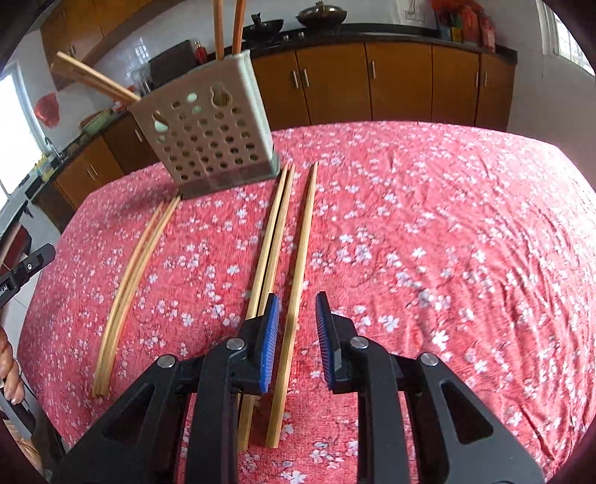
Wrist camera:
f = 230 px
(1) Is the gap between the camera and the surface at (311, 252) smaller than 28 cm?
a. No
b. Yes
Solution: b
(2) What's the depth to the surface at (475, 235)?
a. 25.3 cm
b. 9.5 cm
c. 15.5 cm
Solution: c
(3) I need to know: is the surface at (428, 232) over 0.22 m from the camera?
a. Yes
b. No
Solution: b
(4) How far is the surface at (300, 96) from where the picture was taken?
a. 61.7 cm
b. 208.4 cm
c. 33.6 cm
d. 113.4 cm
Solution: d
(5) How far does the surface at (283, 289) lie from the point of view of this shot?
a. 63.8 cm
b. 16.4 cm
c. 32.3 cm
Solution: b
